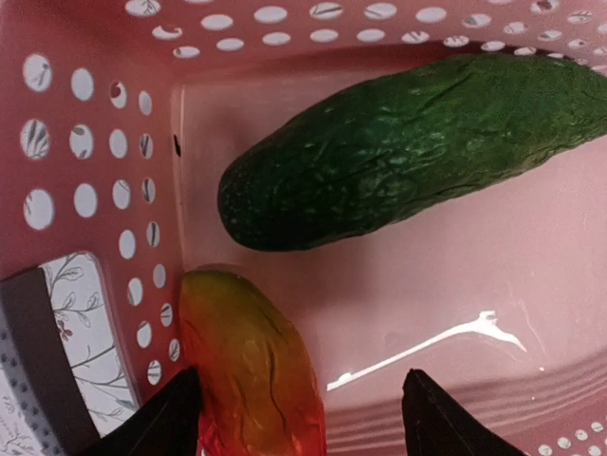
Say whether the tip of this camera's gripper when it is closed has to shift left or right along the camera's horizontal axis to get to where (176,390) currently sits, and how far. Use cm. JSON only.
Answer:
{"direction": "left", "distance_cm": 3.5}

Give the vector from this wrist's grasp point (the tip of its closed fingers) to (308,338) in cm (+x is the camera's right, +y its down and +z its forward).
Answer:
(0.3, -0.5, 3.1)

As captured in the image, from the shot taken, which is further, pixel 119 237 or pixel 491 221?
pixel 491 221

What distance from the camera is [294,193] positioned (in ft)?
0.251

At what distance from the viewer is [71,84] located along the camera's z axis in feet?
0.200

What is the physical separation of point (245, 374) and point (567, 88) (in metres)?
0.137

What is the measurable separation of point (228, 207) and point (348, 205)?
0.102 feet

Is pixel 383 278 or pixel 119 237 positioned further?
pixel 383 278

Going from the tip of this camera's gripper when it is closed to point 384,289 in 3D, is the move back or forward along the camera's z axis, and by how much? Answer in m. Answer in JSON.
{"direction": "forward", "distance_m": 0.028}

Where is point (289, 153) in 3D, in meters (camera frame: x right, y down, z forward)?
(-0.003, -0.017, 0.076)

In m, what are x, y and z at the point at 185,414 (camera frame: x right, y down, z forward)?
(-0.034, 0.056, 0.079)

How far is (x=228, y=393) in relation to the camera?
0.284ft

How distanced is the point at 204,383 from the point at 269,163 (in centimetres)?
6.9

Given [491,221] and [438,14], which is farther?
[491,221]

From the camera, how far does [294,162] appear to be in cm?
7.6

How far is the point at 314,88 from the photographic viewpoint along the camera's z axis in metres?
0.110

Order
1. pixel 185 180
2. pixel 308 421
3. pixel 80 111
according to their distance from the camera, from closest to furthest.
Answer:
1. pixel 80 111
2. pixel 308 421
3. pixel 185 180

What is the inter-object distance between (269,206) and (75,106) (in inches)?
2.22

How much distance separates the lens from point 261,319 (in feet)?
0.315

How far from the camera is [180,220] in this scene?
11.6 centimetres

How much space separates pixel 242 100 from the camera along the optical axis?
111 mm

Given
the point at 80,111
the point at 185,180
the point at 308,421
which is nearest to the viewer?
the point at 80,111

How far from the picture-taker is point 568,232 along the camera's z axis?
0.116m

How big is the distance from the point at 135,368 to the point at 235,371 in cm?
3.1

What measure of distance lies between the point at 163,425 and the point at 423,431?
0.071 meters

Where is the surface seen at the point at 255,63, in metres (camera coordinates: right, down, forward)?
(-0.016, -0.057, 0.104)

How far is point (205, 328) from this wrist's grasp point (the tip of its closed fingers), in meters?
0.036
